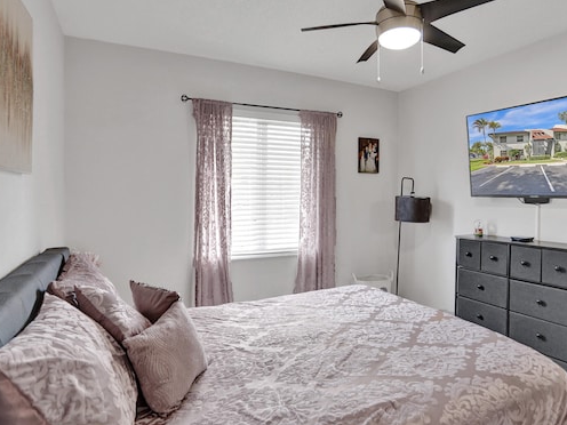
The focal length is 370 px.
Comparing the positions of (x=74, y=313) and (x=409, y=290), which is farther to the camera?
(x=409, y=290)

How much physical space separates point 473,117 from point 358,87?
4.59 ft

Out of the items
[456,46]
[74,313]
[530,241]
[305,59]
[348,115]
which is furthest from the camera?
[348,115]

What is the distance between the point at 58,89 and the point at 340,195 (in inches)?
111

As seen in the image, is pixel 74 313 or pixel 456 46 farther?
pixel 456 46

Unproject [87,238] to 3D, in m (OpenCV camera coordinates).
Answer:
(-1.67, 0.22, 3.24)

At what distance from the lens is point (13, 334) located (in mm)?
1107

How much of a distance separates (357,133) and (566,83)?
2.01 meters

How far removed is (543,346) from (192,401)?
8.49 feet

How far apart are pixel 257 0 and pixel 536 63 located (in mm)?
2384

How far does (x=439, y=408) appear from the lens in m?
1.31

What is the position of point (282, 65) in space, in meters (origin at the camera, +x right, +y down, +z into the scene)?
(0.00, -1.49, 3.70)

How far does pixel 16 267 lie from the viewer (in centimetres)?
166

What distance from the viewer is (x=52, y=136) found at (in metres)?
2.59

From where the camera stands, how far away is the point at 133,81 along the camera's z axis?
3.32 m

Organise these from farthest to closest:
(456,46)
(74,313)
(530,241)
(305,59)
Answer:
(305,59) > (530,241) > (456,46) > (74,313)

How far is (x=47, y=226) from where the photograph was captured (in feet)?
7.98

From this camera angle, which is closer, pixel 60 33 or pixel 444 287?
pixel 60 33

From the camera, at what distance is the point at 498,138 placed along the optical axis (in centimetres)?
320

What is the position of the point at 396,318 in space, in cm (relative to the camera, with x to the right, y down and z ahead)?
(67, 63, 221)

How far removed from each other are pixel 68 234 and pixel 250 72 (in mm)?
2250

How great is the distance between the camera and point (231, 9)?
2579 millimetres

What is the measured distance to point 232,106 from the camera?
3.61m
